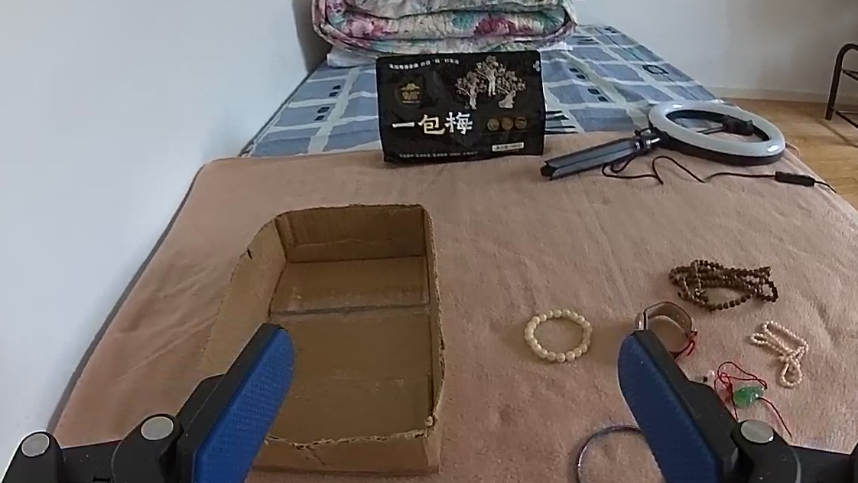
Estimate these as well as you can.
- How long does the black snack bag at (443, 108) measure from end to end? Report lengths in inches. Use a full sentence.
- Physically, the black snack bag at (443, 108) is about 9.2 inches in length.
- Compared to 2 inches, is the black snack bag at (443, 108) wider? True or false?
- true
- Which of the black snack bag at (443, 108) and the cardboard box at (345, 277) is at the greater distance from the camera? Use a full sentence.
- Between the black snack bag at (443, 108) and the cardboard box at (345, 277), the one lying at greater depth is the black snack bag.
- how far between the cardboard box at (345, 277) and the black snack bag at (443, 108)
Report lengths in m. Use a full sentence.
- In the real scene, the cardboard box at (345, 277) and the black snack bag at (443, 108) are separated by 0.293 metres, point to point.
